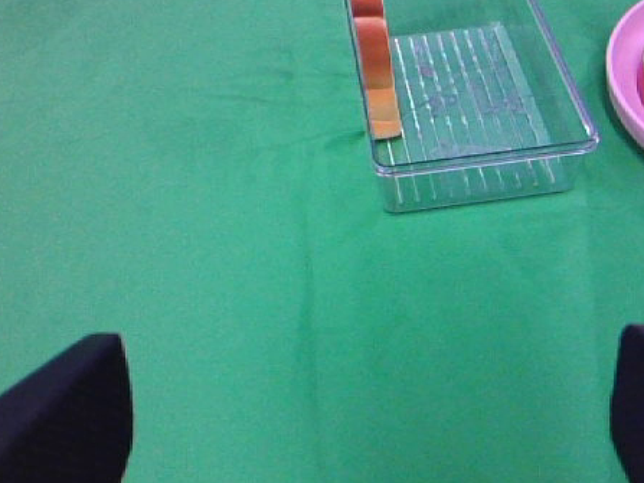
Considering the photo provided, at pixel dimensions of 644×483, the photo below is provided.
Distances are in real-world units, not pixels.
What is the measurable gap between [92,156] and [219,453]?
0.234 metres

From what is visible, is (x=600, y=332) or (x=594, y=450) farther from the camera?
(x=600, y=332)

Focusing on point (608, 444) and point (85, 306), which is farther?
point (85, 306)

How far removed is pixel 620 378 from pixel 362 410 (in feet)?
0.875

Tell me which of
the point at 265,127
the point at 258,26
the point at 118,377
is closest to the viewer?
the point at 118,377

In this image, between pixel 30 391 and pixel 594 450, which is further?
pixel 594 450

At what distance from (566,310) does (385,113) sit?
169 mm

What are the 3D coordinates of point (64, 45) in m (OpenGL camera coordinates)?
(-0.203, 0.156, -0.572)

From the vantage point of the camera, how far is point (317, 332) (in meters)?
0.402

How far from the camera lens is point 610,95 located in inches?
18.18

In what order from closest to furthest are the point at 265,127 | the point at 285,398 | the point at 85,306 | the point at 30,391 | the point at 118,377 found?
the point at 30,391, the point at 118,377, the point at 285,398, the point at 85,306, the point at 265,127

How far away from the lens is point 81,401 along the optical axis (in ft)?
0.346

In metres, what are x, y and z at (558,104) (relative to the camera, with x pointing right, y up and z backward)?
(0.154, 0.089, -0.452)

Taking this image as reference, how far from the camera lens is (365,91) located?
1.455ft

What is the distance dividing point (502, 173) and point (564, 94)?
6.5 cm

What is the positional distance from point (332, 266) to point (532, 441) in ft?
0.484

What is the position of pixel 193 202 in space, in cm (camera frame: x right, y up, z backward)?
(-8.3, 2.5, -46.6)

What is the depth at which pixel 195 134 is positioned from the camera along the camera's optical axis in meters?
0.501

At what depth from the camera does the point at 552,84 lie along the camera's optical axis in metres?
0.461

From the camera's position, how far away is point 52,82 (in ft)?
1.797

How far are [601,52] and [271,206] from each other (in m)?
0.272

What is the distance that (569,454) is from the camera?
0.350 m

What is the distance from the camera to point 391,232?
1.429 feet
